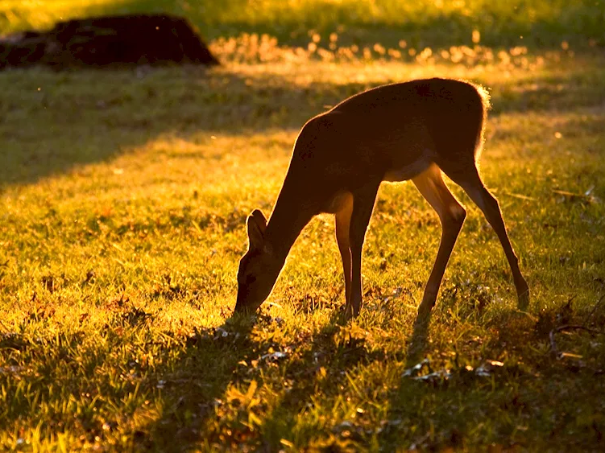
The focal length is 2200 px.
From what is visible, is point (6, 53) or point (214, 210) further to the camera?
point (6, 53)

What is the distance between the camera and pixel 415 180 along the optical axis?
17.9 m

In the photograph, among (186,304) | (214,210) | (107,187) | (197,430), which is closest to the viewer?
(197,430)

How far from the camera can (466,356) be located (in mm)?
14577

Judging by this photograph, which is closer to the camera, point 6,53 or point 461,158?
point 461,158

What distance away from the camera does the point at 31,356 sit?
601 inches

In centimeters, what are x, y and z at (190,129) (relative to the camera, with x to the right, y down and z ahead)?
(-217, -189, 4254)

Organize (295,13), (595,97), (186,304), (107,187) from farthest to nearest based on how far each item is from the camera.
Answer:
(295,13) > (595,97) > (107,187) > (186,304)

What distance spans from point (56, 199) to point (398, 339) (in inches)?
594

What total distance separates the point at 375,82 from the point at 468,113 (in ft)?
98.3

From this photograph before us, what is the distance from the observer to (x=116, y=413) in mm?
13471

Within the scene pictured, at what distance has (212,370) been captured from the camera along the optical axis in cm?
1458

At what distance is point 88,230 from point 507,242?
9.48 meters

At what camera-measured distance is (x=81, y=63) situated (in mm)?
50754

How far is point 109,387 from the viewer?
46.9 feet

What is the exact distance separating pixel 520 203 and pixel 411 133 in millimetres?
10240

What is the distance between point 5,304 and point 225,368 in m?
4.42

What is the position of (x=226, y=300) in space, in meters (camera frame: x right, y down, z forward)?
(-0.63, 0.62, 18.32)

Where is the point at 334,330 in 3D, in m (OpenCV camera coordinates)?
(0.23, 0.75, 15.88)

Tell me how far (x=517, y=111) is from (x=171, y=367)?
3024 cm

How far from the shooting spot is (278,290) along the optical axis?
1922 centimetres

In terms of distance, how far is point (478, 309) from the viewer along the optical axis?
55.0 ft

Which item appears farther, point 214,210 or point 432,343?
point 214,210
